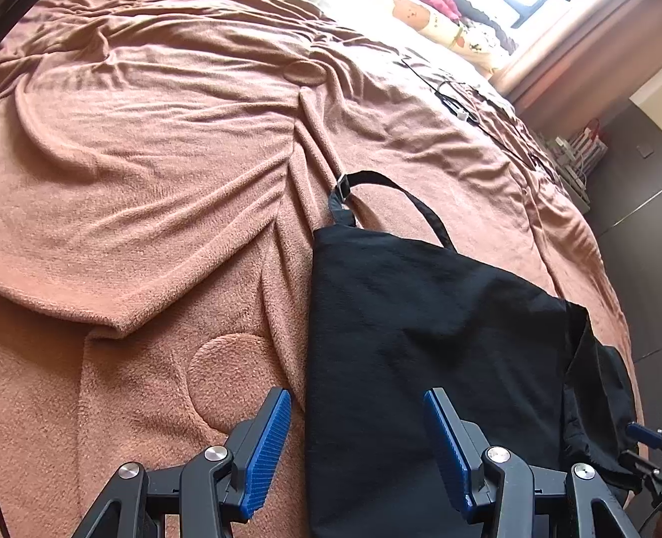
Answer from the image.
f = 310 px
How far is the point at (474, 177) away from the point at (422, 65)?
A: 0.214 metres
B: 0.407 metres
Answer: B
What's the range from the camera to the point at (359, 394)?
A: 0.039 metres
B: 0.076 metres
C: 0.021 metres
D: 0.145 metres
Answer: D
the depth at the point at (322, 331)?
A: 0.094 metres
B: 0.162 metres
C: 0.055 metres
Answer: B
depth from camera for the point at (474, 177)
A: 0.185 metres
B: 0.397 metres
Answer: B
How far is the point at (247, 495) from me, looking through this camera?
A: 0.060 metres
B: 0.032 metres
Answer: A
Please report the distance between the lens and the point at (233, 356).
A: 0.097 metres
B: 0.040 metres
C: 0.062 metres
D: 0.151 metres
Answer: D
Quick one: depth of the point at (312, 154)?
A: 0.264 metres
B: 0.533 metres
Answer: A
